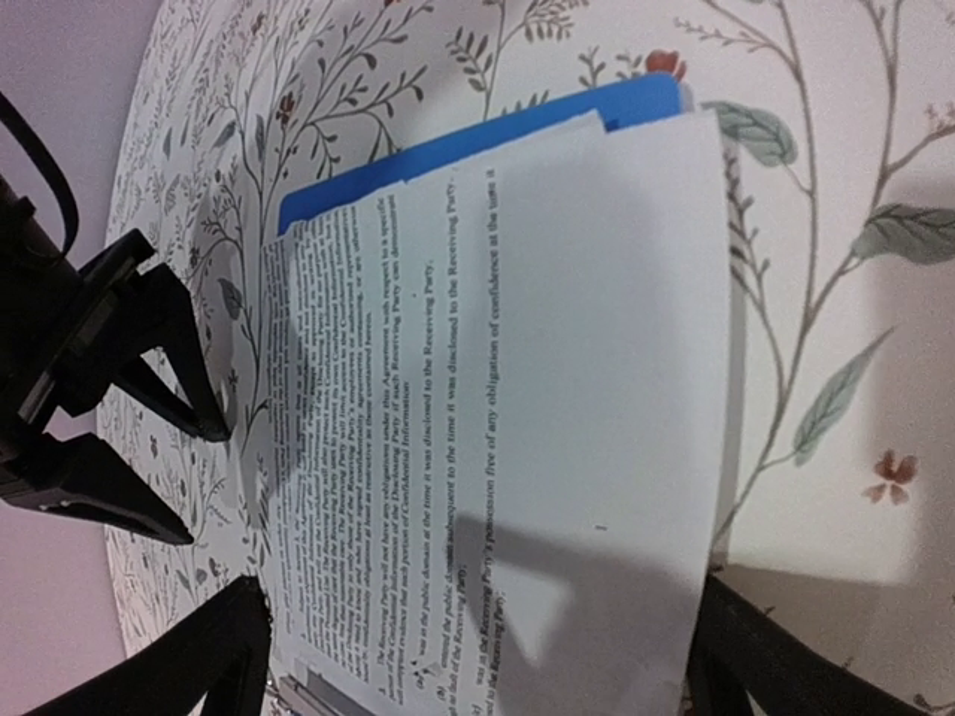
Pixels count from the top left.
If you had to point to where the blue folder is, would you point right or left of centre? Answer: Right.
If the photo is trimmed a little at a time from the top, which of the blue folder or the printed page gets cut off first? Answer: The blue folder.
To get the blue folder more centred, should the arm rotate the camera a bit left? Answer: No.
